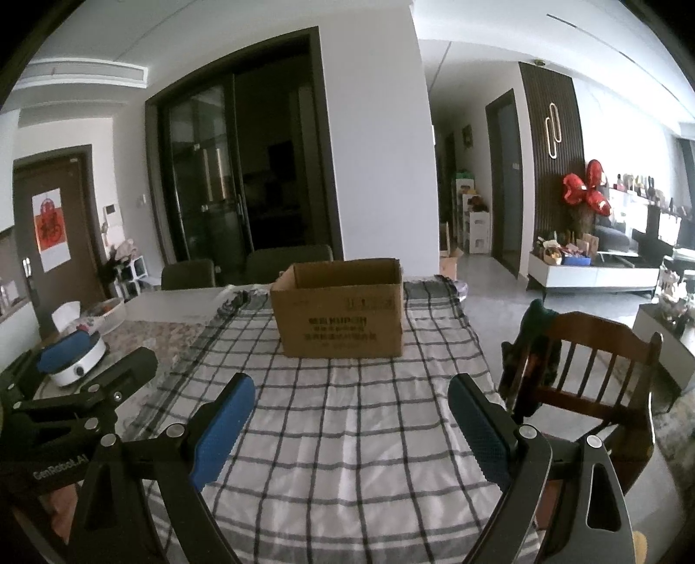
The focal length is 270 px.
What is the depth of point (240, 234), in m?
1.806
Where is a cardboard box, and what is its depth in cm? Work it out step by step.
Position in the image: (339, 308)
Edges: (274, 313), (403, 306)
Span in pixels = √((403 − 274)² + (313 − 306)²) = 129 px
Real span ≈ 22.9 cm
Depth = focal length × real span / span in pixels = 270 × 22.9 / 129 = 47.9 cm
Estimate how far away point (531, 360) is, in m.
0.466
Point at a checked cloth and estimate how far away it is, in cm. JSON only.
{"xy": [351, 461], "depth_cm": 29.8}
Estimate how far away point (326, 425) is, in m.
0.356
